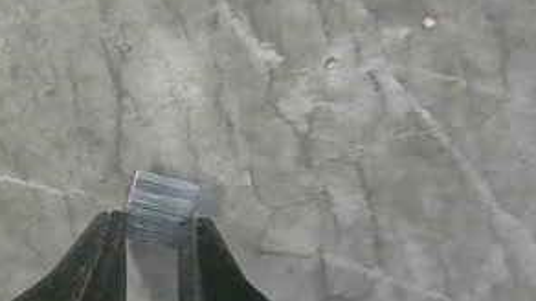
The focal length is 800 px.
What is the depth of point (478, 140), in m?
0.148
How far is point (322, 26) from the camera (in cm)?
14.5
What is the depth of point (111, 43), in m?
0.150
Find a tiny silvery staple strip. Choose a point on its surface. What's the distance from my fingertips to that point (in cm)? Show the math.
Where the fingertips would meet: at (156, 237), depth ≈ 14.9 cm
Tiny silvery staple strip: at (164, 197), depth ≈ 15.7 cm
Forward = object depth - fingertip depth = 15.7 - 14.9 = 0.8 cm
Right of the fingertips ≈ 0.1 cm
Down from the fingertips ≈ -0.7 cm
Total distance = √(forward² + right² + down²) = √(0.8² + 0.1² + (-0.7)²) = 1.1 cm
